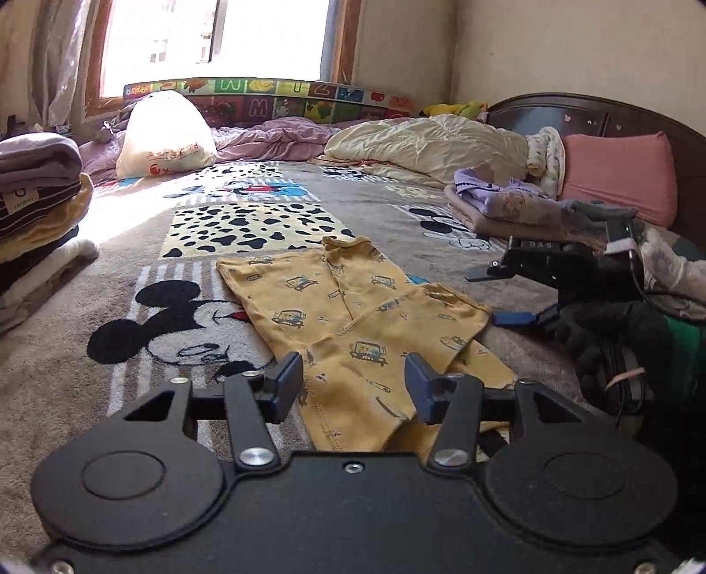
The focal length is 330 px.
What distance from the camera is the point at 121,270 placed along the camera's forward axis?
0.35m

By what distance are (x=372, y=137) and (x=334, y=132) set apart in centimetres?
35.7

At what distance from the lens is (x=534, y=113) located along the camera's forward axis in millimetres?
1297

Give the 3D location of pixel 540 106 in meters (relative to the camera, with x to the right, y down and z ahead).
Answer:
(0.924, -0.886, 1.269)

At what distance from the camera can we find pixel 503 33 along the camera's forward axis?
1374 millimetres

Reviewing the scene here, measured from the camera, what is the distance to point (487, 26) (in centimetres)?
146.0

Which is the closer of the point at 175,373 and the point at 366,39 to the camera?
the point at 175,373

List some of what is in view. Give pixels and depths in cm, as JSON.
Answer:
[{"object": "Mickey Mouse blanket", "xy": [133, 362], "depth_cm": 22.3}, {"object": "white bag", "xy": [163, 133], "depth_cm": 94.8}, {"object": "cream quilt", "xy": [428, 141], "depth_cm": 108.9}, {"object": "pink pillow", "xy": [618, 172], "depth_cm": 86.9}, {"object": "yellow garment", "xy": [353, 309], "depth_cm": 33.1}]

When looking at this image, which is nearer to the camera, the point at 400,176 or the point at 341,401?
the point at 341,401

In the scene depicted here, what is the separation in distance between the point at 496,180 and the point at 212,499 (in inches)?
47.52

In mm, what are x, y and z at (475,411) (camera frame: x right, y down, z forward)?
(31, 32, 76)

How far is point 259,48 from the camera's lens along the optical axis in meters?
1.47

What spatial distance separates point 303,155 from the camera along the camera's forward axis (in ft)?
4.44

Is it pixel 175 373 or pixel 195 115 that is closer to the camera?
pixel 175 373

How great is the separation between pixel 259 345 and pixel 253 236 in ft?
0.86

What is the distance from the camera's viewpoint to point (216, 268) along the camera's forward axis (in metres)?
0.39

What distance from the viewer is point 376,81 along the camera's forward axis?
5.687ft

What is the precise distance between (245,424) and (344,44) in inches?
81.23
